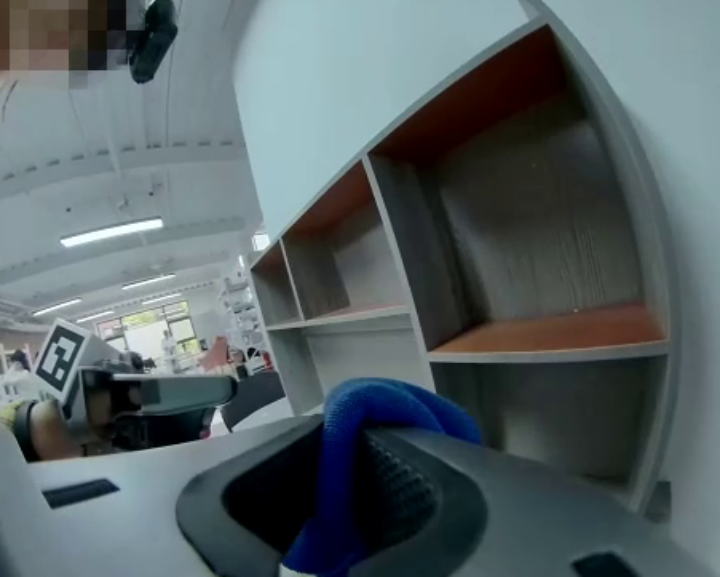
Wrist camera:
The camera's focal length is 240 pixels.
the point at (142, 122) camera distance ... 133.5cm
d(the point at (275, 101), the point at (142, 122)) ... 182.0cm
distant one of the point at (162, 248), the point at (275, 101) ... The point at (162, 248)
